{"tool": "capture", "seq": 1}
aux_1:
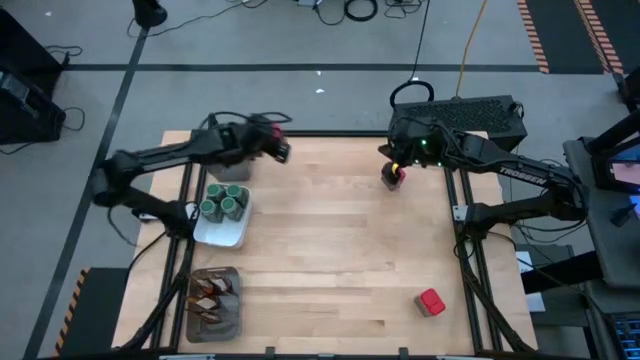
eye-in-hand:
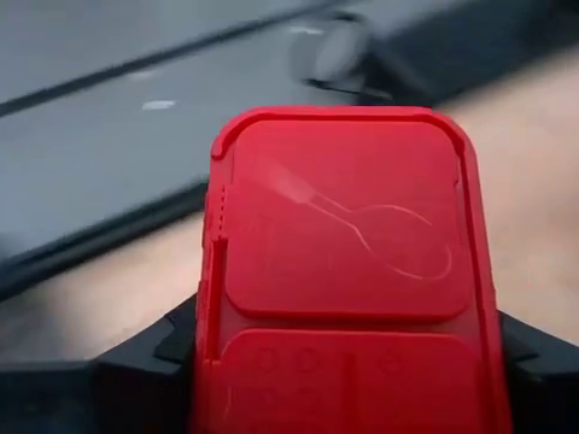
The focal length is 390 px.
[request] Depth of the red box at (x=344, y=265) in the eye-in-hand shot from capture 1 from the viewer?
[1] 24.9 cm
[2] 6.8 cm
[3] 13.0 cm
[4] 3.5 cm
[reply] 2
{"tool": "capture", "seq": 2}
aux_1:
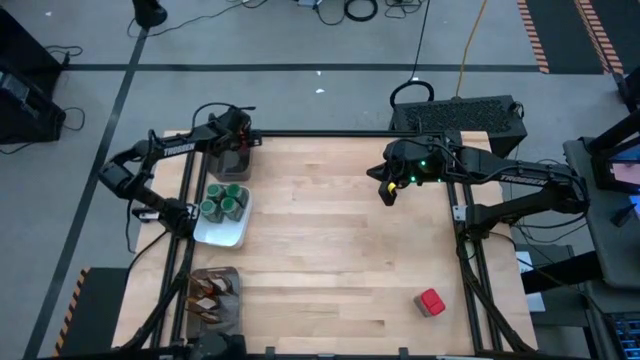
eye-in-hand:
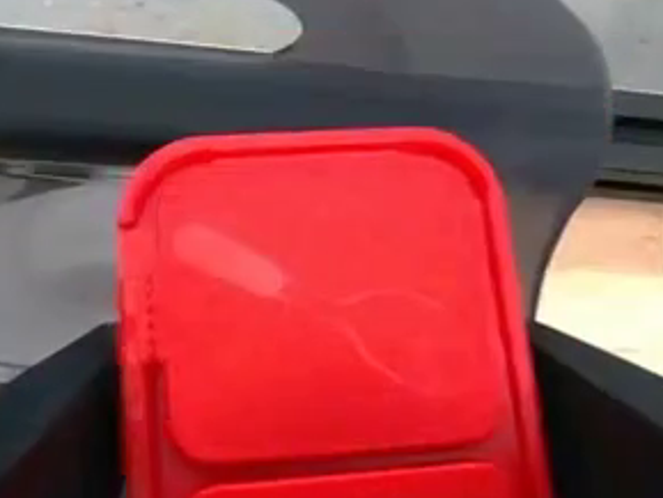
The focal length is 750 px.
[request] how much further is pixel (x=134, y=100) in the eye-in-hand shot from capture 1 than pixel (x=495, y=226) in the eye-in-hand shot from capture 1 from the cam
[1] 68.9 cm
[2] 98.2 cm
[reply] 2
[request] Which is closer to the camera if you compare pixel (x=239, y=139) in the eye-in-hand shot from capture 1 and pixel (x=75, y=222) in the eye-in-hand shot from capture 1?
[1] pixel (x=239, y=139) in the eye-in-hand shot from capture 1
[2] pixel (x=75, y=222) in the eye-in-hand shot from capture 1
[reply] 1
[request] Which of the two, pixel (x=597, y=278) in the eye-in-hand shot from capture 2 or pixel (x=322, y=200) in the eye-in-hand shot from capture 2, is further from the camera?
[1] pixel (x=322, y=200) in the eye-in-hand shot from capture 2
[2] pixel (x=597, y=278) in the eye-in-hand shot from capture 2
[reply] 2
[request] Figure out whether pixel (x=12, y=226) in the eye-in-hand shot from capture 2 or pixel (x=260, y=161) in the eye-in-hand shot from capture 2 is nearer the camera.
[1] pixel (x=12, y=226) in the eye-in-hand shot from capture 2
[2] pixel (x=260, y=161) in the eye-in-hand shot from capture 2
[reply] 2
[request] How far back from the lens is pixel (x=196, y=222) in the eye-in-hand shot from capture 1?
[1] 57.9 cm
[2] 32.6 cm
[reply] 2
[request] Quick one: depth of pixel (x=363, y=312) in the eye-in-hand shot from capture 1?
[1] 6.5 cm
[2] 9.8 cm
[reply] 1
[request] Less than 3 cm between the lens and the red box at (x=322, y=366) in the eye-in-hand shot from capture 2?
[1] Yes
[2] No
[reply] 2
